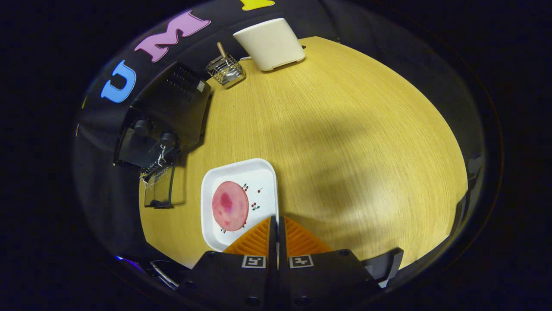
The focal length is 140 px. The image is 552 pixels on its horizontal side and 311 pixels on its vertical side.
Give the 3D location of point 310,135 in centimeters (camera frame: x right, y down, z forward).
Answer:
(4.3, -4.1, 19.1)

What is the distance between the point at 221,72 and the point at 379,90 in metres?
0.405

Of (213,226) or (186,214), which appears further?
(186,214)

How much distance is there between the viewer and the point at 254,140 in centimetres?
22.8

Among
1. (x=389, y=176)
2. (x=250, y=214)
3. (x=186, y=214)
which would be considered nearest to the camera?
(x=389, y=176)

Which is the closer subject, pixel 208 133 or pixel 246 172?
pixel 246 172

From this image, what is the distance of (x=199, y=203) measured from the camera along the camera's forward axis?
0.789 ft

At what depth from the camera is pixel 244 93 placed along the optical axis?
0.938 feet

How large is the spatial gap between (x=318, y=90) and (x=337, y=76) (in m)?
0.061

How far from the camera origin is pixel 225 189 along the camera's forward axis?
8.03 inches

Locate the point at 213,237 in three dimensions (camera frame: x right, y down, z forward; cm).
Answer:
(-10.8, 14.3, 18.0)

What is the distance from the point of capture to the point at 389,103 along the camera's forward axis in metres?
0.153

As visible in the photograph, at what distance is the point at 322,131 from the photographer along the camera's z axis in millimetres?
186

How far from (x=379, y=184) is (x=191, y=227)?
1.177ft

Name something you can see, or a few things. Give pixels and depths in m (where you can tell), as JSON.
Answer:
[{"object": "wood table", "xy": [345, 129], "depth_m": 0.174}, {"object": "wire basket", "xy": [226, 71]}, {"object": "plate", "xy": [263, 172], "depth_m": 0.192}, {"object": "cream box", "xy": [271, 43]}]

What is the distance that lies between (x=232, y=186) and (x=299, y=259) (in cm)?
16.2

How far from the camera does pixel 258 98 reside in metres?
0.259

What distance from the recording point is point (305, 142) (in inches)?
7.53
